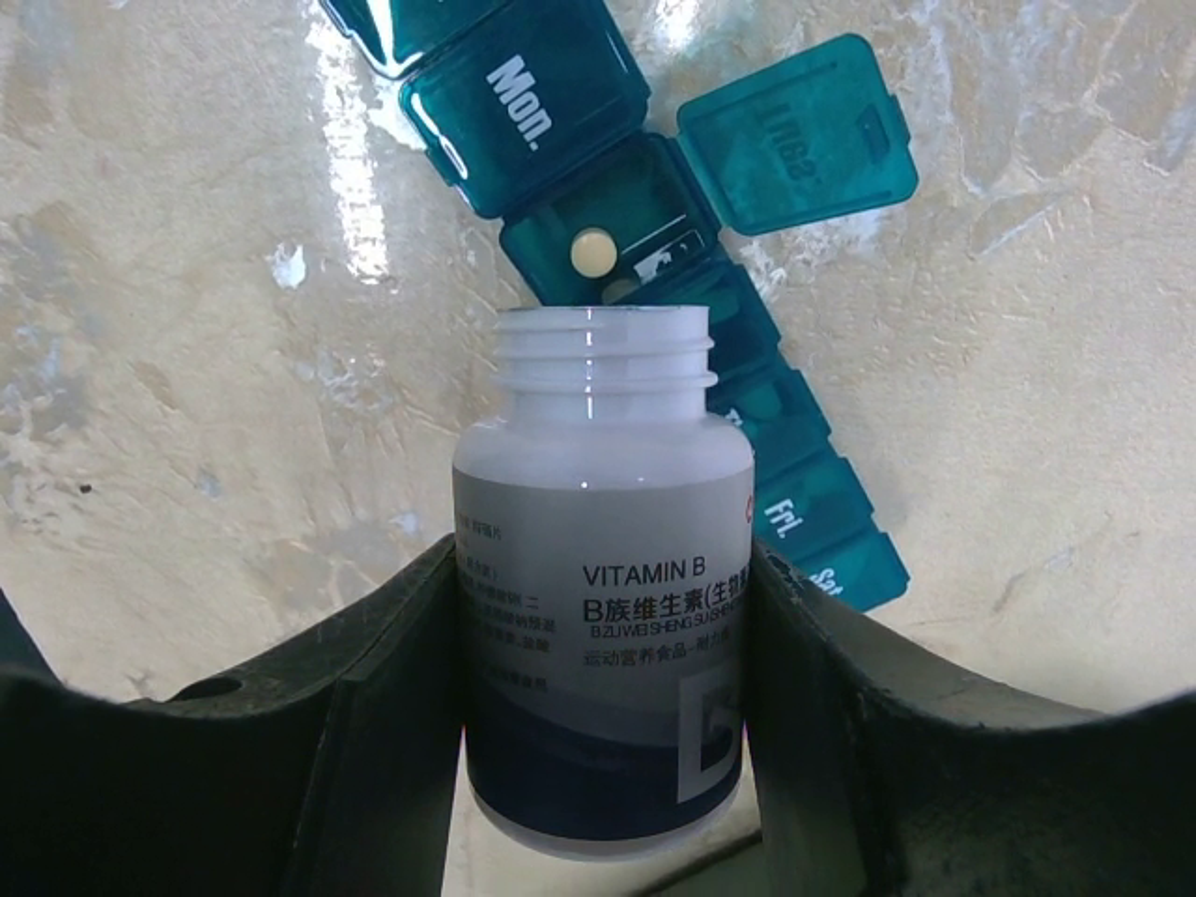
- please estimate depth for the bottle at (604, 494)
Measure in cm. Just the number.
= 10.2
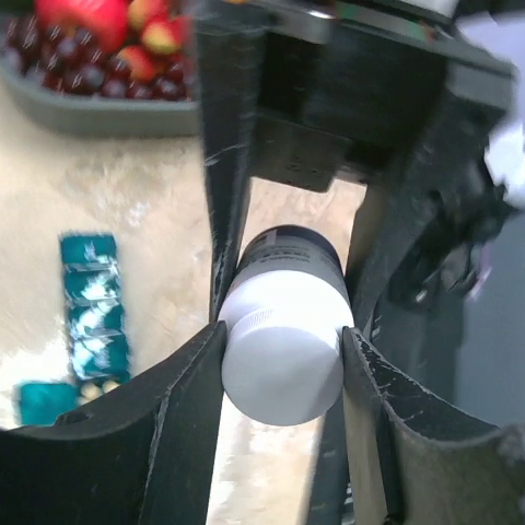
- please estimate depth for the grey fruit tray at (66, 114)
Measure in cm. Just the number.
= 35.1
